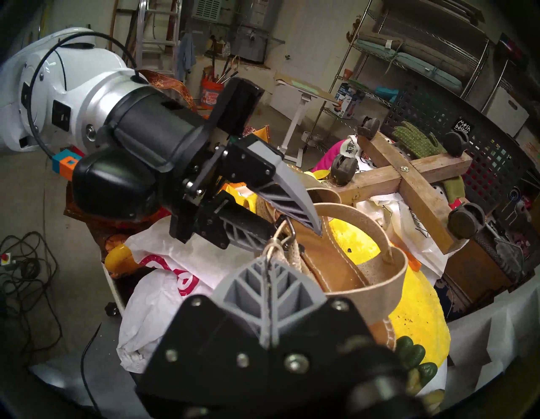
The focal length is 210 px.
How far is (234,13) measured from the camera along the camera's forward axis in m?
2.56

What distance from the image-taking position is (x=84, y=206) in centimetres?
9.2

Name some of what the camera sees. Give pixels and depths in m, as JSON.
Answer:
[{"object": "leather insole", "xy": [330, 263], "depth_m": 0.191}]

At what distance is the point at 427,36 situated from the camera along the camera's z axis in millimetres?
1421

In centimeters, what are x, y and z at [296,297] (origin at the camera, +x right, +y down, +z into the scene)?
(1.2, 3.9, 8.3)

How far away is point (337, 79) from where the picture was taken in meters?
2.40

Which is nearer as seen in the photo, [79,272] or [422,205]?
[422,205]

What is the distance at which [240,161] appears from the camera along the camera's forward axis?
131 millimetres

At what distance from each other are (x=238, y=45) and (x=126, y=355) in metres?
3.74

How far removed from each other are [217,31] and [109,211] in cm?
359.2

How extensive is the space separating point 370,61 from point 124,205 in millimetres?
2768

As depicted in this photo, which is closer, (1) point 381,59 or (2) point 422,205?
(2) point 422,205

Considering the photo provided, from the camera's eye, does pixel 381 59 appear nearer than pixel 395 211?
No

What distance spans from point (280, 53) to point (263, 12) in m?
0.69

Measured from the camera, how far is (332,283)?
0.575 feet

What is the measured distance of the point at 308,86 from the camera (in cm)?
202.0

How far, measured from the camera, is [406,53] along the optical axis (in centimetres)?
156.7

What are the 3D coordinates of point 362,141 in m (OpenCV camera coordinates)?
(0.231, -0.151, 0.476)
